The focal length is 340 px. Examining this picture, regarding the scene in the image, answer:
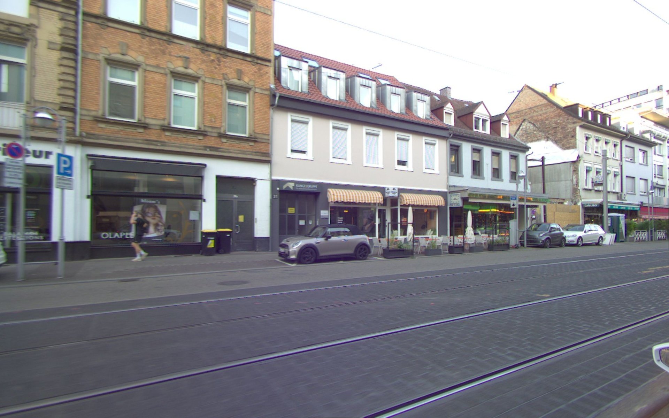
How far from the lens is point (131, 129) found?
1366cm

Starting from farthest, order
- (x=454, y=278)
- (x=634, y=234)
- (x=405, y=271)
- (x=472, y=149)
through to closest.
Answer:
(x=634, y=234) > (x=472, y=149) > (x=405, y=271) > (x=454, y=278)

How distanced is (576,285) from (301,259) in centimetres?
867

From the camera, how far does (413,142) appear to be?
21631 mm

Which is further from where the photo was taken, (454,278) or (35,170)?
(35,170)

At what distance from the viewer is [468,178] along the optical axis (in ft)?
79.4

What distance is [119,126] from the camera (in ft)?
44.1

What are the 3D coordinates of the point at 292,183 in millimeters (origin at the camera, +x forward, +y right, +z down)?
(17074, -2198, -1332)

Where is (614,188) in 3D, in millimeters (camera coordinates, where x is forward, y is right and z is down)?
(36157, 29214, -2276)

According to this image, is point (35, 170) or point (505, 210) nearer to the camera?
point (35, 170)

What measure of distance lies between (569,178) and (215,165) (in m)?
32.4

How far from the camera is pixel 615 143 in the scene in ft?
120

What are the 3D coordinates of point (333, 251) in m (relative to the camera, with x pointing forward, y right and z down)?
(13.65, -0.12, 1.52)

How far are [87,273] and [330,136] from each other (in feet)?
41.3

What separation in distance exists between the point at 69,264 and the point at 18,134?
4.84 meters

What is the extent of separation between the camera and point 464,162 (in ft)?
78.8

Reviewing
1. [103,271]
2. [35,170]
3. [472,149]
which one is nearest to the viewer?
[103,271]

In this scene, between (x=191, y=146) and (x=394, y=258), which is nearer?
(x=394, y=258)

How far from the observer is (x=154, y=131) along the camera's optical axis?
46.3ft

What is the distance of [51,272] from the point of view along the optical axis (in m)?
9.86

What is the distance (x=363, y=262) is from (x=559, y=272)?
18.9ft

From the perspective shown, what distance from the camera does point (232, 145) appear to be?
617 inches

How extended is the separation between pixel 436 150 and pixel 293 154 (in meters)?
10.3
